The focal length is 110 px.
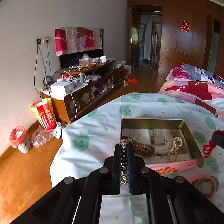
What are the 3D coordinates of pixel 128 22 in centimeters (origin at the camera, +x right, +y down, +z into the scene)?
(40.1, -253.5, 244.8)

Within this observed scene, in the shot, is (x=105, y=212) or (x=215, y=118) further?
(x=215, y=118)

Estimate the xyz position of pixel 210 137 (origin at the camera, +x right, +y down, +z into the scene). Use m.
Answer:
(0.340, 0.085, 0.274)

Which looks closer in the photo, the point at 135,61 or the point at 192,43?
the point at 192,43

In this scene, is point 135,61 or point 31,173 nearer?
point 31,173

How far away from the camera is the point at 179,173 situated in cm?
20.5

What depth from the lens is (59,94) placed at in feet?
3.413

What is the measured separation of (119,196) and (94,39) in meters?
1.862

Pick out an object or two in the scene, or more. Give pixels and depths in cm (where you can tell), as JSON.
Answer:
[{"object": "brown bead string", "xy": [142, 148]}, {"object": "red cord pendant", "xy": [206, 148]}, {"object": "pink round lid", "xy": [204, 184], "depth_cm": 14.9}, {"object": "pearl necklace", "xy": [173, 148]}, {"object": "metal bead bracelet", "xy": [123, 168]}, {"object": "pink tin box", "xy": [171, 166], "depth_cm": 19.4}]

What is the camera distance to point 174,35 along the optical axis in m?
2.062

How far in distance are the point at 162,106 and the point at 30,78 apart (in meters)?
1.335

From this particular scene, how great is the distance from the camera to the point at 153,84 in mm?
2359

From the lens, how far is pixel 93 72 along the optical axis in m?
1.637

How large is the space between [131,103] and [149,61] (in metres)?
4.815

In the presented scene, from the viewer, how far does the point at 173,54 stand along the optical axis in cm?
237.8

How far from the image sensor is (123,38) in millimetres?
2466

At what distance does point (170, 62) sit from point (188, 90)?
234.2 cm

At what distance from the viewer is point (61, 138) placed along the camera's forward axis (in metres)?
1.104
